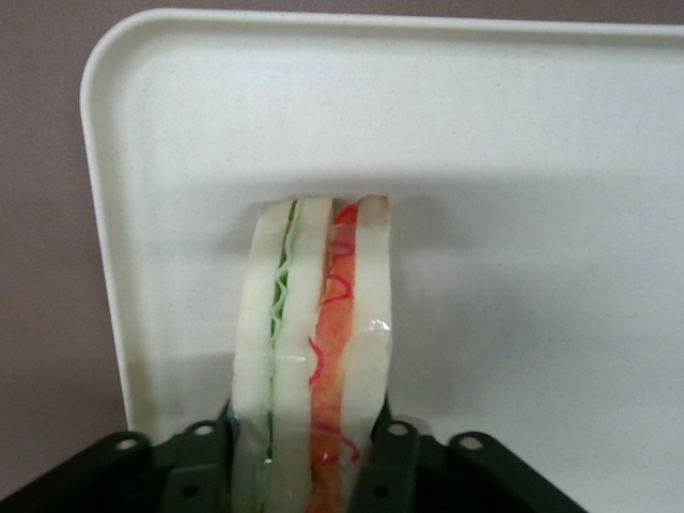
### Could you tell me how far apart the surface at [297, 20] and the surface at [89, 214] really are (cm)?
11 centimeters

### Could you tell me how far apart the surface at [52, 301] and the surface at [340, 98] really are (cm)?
15 centimeters

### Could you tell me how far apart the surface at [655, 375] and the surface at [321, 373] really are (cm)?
17 centimeters

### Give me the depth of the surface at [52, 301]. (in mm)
178 millimeters

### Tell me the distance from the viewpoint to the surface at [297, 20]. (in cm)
15 centimeters

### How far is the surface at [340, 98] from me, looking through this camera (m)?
0.15 meters

